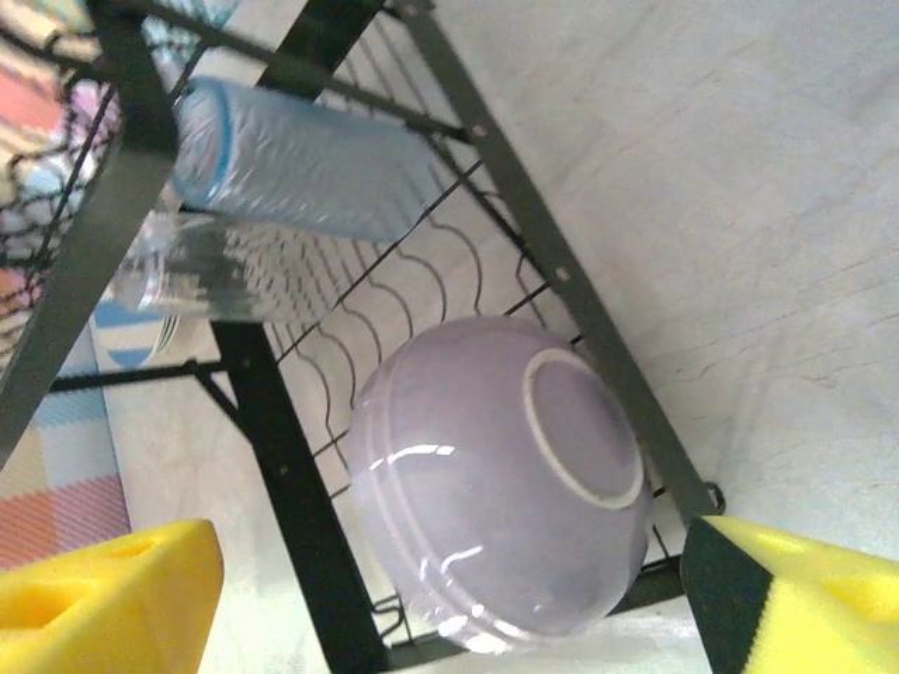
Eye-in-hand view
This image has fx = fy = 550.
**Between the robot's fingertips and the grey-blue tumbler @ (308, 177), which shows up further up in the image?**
the grey-blue tumbler @ (308, 177)

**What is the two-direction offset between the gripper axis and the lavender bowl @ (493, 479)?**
0.016 metres to the right, 0.058 metres down

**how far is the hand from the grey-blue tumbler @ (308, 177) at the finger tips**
0.260 metres

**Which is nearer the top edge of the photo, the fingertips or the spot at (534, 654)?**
the fingertips

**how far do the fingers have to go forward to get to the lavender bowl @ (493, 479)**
0.085 metres

